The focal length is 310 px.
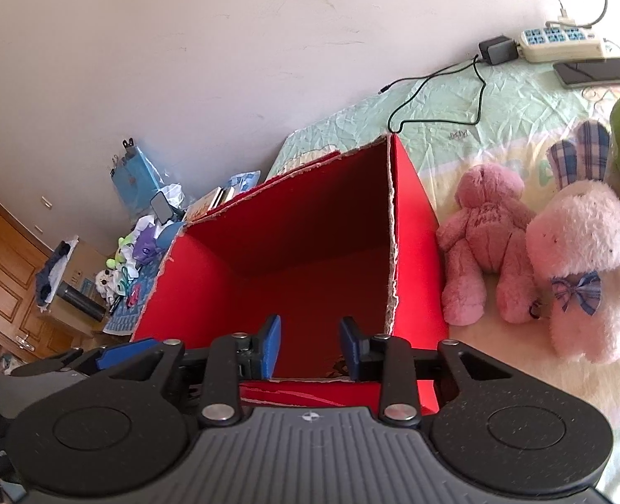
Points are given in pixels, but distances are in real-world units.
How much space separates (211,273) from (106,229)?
1.282m

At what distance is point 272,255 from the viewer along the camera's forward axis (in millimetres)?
391

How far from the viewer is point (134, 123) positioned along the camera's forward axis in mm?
771

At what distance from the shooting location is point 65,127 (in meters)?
0.824

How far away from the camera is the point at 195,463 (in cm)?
4.1

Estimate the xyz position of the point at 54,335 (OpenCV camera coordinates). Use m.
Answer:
(-1.949, 0.649, 1.726)

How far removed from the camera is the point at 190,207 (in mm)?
761

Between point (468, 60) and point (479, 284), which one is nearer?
point (479, 284)

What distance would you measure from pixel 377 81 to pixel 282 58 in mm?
205

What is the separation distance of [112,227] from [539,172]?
1.579m

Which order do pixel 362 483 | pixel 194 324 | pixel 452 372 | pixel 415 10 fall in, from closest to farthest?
pixel 362 483 < pixel 452 372 < pixel 194 324 < pixel 415 10

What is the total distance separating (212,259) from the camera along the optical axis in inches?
16.28

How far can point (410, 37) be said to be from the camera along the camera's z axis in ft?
1.524

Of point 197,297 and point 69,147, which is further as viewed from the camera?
point 69,147

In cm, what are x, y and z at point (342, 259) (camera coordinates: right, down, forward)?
(3.8, 0.9, 36.3)

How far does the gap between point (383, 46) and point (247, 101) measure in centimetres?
33.7

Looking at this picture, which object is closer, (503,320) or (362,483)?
(362,483)

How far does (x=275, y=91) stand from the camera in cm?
63.2

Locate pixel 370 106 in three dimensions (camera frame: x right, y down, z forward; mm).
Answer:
(120, -288, 564)

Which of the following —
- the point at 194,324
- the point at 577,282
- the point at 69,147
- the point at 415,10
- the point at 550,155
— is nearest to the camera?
the point at 577,282

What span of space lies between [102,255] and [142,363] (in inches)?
53.11

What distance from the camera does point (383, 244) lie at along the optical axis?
335mm

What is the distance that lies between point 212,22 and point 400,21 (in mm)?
387
